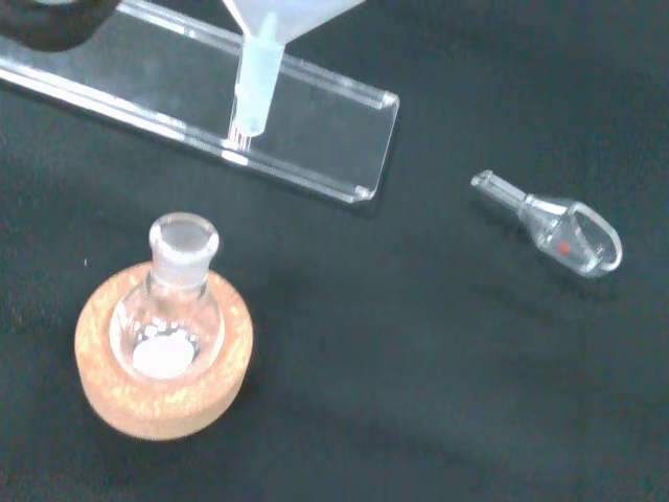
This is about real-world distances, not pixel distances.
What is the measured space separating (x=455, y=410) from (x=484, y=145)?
20.7cm

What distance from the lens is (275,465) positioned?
307 mm

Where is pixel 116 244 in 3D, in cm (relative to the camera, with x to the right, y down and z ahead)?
(-11.9, -0.4, 34.6)

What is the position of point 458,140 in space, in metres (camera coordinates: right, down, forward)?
(0.088, -0.081, 0.464)

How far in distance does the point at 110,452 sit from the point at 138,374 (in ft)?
0.134

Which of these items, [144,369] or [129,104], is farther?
[129,104]

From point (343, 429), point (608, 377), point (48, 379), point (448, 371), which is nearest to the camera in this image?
point (48, 379)

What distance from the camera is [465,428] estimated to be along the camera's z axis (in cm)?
34.5

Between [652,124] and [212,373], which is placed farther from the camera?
[652,124]

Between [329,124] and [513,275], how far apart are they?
0.157 m

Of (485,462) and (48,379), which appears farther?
(485,462)

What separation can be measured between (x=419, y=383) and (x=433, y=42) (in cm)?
29.6

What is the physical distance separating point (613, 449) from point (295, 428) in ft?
0.599

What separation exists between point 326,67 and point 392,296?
0.623 ft

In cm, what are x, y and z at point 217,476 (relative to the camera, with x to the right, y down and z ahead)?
(-5.5, 10.4, 29.8)

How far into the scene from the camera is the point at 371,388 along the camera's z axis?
34.2 centimetres

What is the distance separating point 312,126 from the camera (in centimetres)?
42.8

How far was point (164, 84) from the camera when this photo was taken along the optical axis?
1.358 ft

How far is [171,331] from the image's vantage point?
0.282m

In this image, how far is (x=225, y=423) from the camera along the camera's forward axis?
31.1 centimetres

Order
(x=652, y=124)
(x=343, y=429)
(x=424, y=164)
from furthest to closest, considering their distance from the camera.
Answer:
(x=652, y=124) → (x=424, y=164) → (x=343, y=429)

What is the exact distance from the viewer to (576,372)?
38.3 cm

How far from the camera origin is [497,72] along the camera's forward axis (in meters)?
0.519
